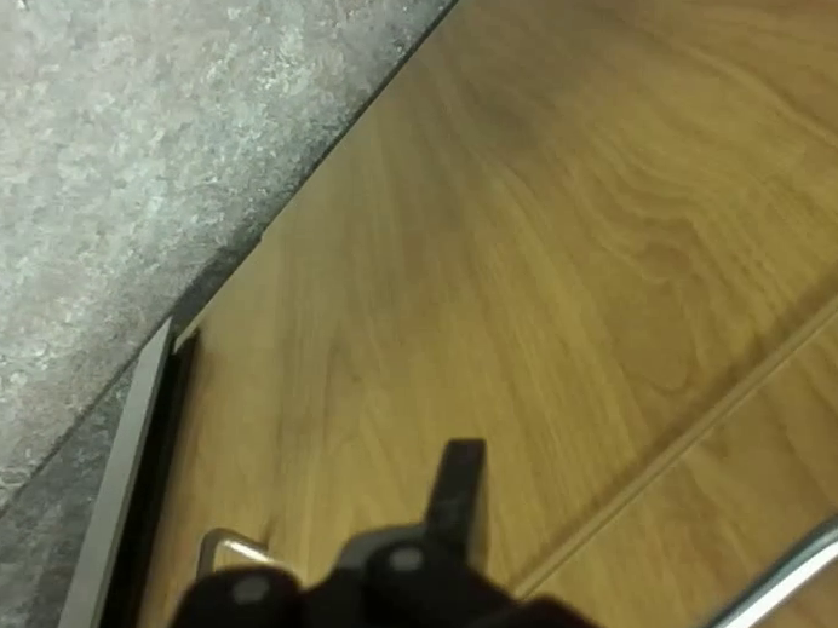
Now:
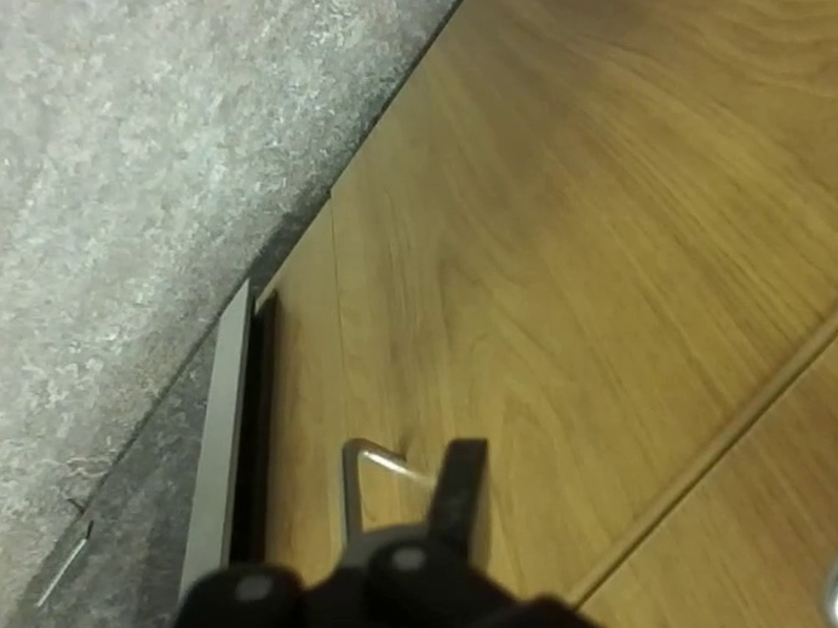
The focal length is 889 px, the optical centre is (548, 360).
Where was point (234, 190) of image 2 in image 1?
[170, 221]
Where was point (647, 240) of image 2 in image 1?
[489, 380]
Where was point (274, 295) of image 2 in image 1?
[195, 334]
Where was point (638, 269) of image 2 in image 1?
[478, 408]
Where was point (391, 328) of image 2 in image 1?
[283, 403]
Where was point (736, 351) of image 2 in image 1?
[531, 518]
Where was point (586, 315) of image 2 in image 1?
[431, 442]
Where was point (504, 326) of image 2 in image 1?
[369, 431]
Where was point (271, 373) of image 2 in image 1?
[180, 418]
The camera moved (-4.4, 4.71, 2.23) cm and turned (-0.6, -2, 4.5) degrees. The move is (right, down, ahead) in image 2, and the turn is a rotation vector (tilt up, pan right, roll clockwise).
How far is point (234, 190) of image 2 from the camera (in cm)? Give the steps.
Match in image 1: (170, 221)
Lens distortion: small
Without the rotation = (170, 221) rotated by (0.6, 2, -4.5) degrees = (196, 242)
Parallax in y = 242 - 190 = 52 px
Pixels from centre = 242 - 360 = -118 px
Depth = (focal length × move down - pixels from centre × move ahead) / parallax = (889 × 4.71 - (-118) × 2.23) / 52 = (4187.19 - (-263.14)) / 52 = 4450.33 / 52 = 85.6 cm
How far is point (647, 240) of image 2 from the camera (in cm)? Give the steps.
Match in image 1: (489, 380)
Lens distortion: small
Without the rotation = (489, 380) rotated by (0.6, 2, -4.5) degrees = (521, 374)
Parallax in y = 374 - 240 = 134 px
Pixels from centre = 374 - 360 = 14 px
Depth = (focal length × move down - pixels from centre × move ahead) / parallax = (889 × 4.71 - 14 × 2.23) / 134 = (4187.19 - 31.22) / 134 = 4155.97 / 134 = 31.0 cm
